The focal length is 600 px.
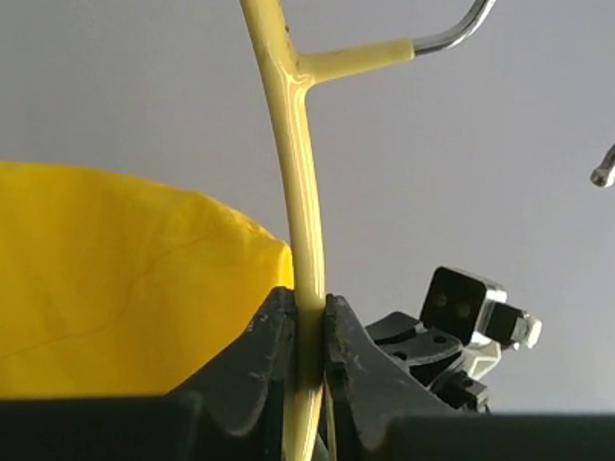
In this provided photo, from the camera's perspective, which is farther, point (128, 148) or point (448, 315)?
point (128, 148)

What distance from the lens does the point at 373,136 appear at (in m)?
0.676

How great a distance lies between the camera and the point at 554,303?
0.701m

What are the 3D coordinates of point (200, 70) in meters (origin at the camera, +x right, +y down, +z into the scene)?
(-0.120, -0.180, 0.668)

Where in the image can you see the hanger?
(274, 55)

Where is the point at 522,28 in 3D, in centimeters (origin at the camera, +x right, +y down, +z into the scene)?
(24.2, -22.7, 65.6)

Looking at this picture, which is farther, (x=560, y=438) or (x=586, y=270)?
(x=586, y=270)

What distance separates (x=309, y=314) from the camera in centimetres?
13.0

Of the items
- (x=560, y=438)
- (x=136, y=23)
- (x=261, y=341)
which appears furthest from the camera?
(x=136, y=23)

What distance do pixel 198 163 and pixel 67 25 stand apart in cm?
20.7

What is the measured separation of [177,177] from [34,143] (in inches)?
6.42

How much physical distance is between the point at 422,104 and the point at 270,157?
183mm

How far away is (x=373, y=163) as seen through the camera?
0.680 m

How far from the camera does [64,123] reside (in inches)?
26.38

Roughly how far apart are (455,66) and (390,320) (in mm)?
418

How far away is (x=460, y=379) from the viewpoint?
31.2 cm

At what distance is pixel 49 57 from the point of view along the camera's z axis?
0.659 metres

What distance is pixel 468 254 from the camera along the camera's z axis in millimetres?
693
